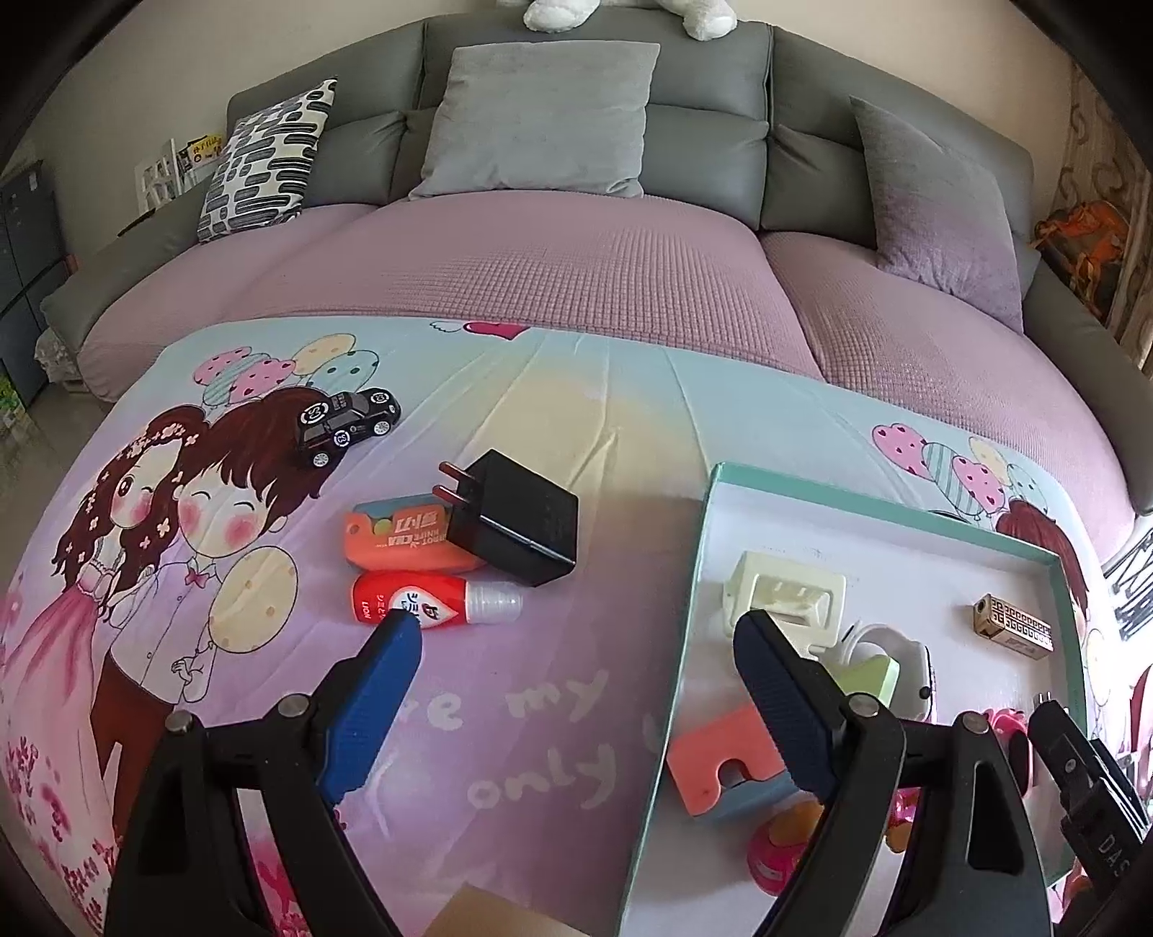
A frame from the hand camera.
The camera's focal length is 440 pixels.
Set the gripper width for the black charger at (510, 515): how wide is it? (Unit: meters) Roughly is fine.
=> 0.06 meters.
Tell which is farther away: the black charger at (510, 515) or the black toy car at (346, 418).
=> The black toy car.
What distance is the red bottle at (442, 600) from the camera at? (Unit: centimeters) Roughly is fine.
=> 18 centimeters.
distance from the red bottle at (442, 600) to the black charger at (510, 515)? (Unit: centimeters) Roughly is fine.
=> 5 centimeters.
